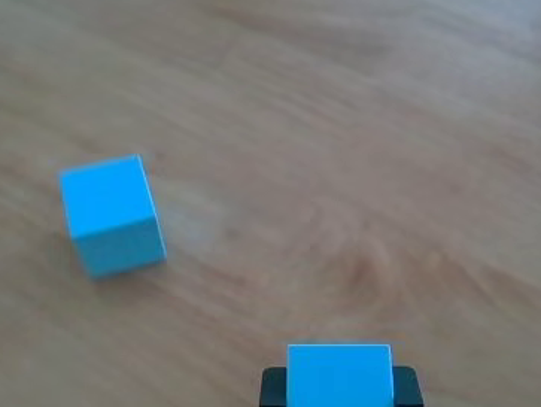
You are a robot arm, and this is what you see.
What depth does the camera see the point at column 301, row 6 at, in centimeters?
33.0 cm
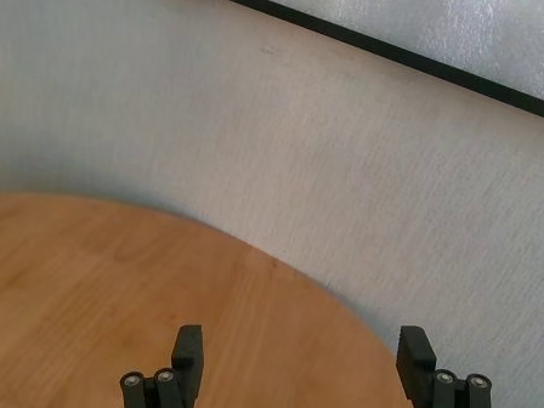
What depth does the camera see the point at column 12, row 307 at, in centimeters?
36.4 cm
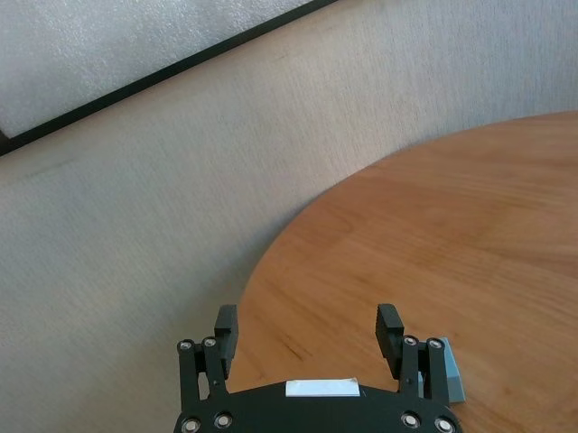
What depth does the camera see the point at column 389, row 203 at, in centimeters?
46.1 cm
